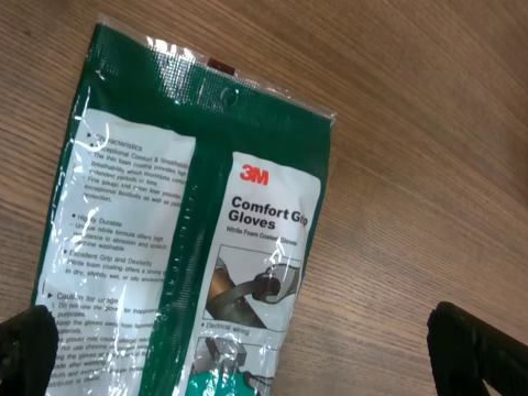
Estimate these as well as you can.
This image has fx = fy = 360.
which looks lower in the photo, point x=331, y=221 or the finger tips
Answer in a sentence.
In the photo, the finger tips appear lower than point x=331, y=221.
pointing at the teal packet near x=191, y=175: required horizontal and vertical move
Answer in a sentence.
Shift 24 millimetres left and 6 millimetres up.
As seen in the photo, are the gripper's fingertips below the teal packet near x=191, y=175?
Yes.
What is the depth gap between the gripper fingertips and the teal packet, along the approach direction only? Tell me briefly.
89 millimetres.
